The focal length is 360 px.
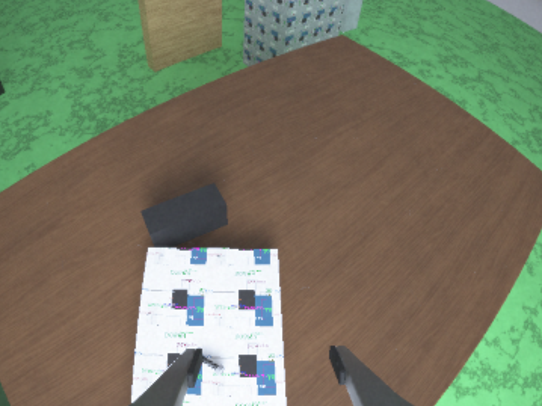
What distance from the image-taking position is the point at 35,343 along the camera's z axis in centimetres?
29.3

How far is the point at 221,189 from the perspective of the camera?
16.87 inches

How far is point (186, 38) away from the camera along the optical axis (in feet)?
5.352

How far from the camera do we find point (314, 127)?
1.672 feet

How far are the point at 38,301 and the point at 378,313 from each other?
0.363 meters

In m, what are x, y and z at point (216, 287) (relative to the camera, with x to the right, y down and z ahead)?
(-0.051, 0.080, 0.329)

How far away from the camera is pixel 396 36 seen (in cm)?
210.8

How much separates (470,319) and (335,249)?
0.175 m

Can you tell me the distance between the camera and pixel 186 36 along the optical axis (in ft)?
5.331

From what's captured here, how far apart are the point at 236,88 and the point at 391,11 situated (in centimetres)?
248.9

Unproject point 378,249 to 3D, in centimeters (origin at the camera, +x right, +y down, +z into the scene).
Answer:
(12.2, 5.3, 39.1)

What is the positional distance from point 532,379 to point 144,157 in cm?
125.0

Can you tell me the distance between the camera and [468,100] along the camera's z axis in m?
1.725

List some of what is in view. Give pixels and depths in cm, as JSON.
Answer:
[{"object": "bolt", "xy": [213, 366], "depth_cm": 27.7}, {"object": "book", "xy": [230, 335], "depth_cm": 30.1}, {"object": "block", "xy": [186, 216], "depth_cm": 35.6}]

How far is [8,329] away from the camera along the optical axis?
0.969 ft
